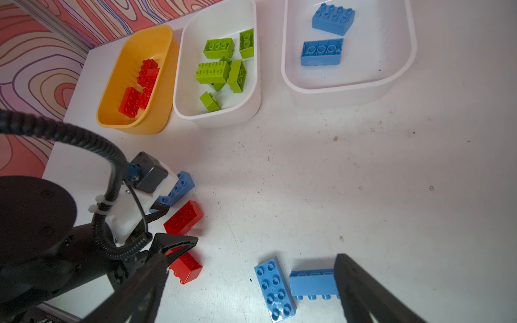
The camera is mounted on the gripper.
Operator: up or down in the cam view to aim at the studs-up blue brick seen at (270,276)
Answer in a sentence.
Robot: To face the studs-up blue brick seen at (270,276) head-on, the arm should shift in its camera frame down.
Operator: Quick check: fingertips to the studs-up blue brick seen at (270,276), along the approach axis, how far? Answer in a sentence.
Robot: Along the gripper's pointing direction, the studs-up blue brick seen at (270,276) lies ahead of the fingertips by 9.0cm.
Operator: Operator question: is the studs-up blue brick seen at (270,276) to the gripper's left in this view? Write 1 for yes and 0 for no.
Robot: 0
